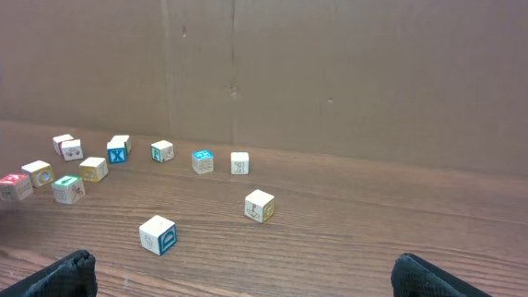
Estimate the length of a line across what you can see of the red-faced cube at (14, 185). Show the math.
True size ≈ 4.1 cm
Edges: (10, 173), (19, 200)
Size in the image = √((19 − 10)² + (200 − 173)²) = 28 px
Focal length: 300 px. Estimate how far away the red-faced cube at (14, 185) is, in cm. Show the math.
Depth = focal length × true size / size in the image = 300 × 4.1 / 28 = 43.9 cm
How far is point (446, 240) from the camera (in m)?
0.385
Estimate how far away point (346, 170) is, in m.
0.557
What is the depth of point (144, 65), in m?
0.628
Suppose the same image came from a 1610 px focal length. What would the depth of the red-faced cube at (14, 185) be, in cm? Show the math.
Depth = focal length × true size / size in the image = 1610 × 4.1 / 28 = 235.7 cm
